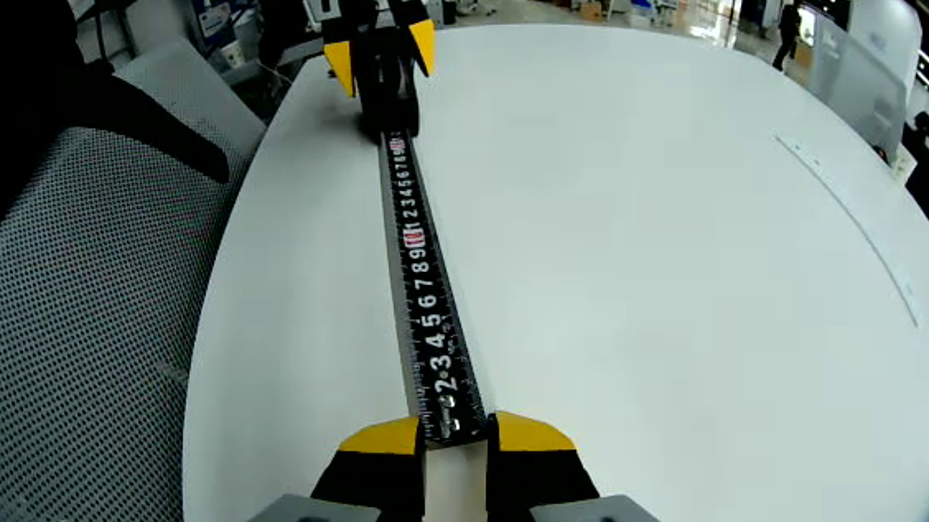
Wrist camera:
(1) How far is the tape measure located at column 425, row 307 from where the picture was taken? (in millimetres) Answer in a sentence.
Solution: From the viewpoint of this photo, the tape measure located at column 425, row 307 is 154 mm away.
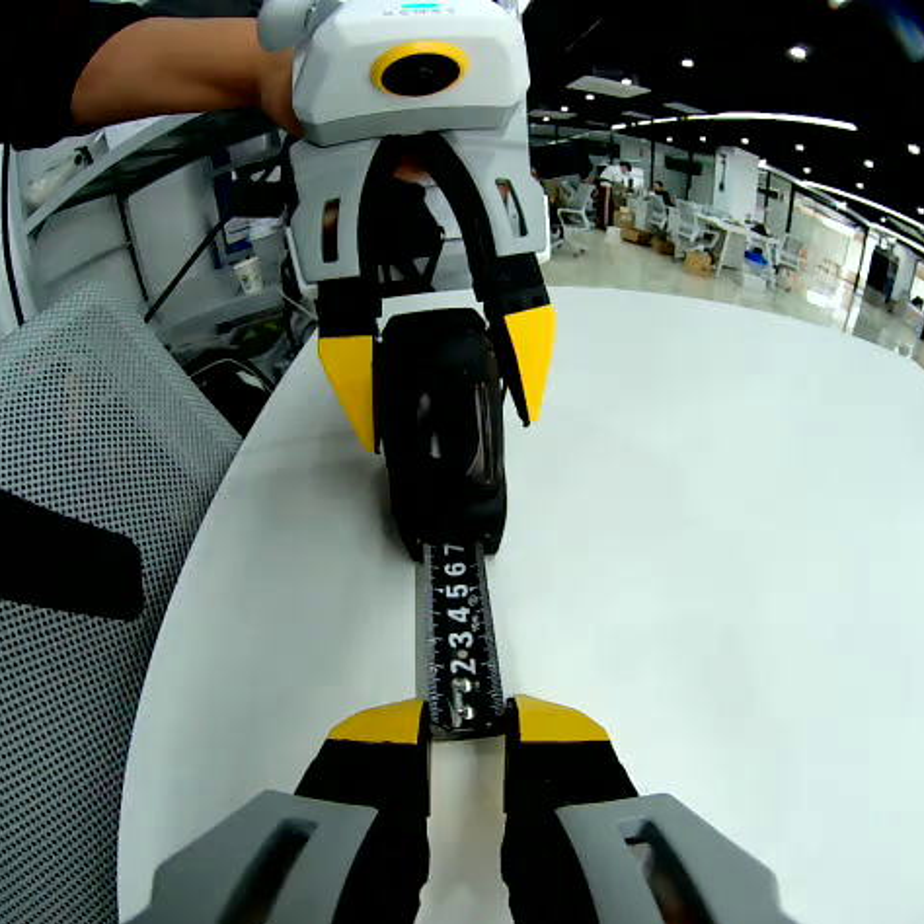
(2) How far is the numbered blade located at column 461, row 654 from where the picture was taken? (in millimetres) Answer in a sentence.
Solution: From the viewpoint of this photo, the numbered blade located at column 461, row 654 is 128 mm away.
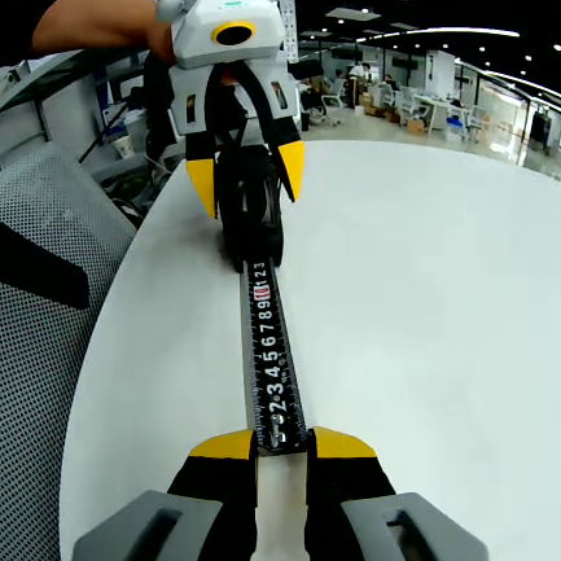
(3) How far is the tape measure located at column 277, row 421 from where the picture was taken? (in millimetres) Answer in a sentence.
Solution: From the viewpoint of this photo, the tape measure located at column 277, row 421 is 118 mm away.
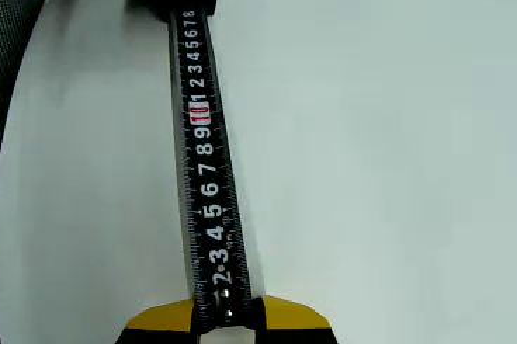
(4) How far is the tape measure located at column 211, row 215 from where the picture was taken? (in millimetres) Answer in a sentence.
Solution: From the viewpoint of this photo, the tape measure located at column 211, row 215 is 122 mm away.
